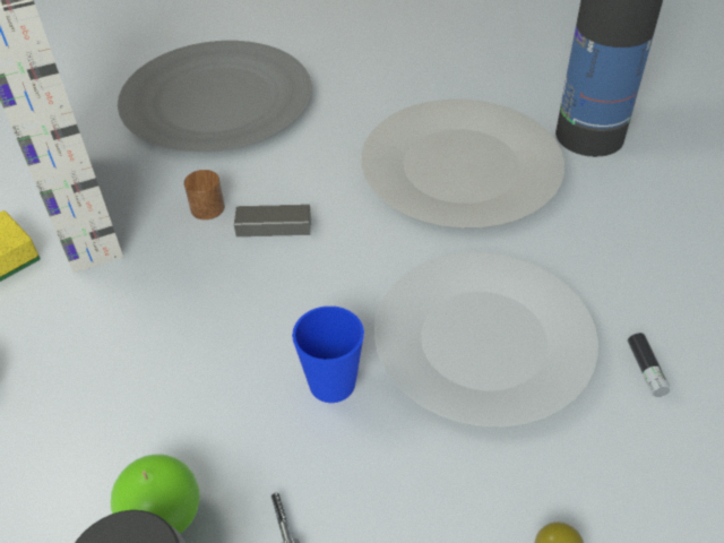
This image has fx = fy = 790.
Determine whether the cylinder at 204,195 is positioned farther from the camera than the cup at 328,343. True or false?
True.

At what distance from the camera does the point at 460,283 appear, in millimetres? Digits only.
845

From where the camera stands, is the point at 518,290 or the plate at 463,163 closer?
point at 518,290

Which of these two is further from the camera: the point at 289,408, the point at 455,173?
point at 455,173

